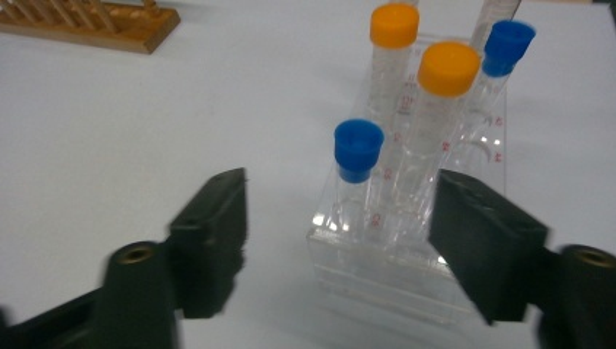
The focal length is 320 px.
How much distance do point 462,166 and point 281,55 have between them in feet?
0.761

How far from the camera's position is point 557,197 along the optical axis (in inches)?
8.38

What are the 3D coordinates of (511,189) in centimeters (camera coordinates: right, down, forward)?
(14.2, 1.1, 21.9)

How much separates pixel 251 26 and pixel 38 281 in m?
0.307

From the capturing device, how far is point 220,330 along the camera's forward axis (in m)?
0.186

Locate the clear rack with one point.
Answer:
[408, 278]

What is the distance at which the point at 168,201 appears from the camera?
0.239 metres

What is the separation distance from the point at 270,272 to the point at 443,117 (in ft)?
0.453

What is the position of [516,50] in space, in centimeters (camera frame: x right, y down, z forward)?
(8.5, -5.1, 12.9)

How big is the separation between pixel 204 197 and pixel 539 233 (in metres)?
0.076

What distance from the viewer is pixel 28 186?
0.259 meters

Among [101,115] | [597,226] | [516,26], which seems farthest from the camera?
[101,115]

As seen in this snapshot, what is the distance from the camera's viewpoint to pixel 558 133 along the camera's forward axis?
9.52 inches

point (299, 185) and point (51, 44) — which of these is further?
point (51, 44)

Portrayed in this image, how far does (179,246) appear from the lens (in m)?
0.068

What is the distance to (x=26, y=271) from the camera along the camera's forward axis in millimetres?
218

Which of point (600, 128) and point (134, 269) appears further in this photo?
point (600, 128)

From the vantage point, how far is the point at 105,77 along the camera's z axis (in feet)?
1.087
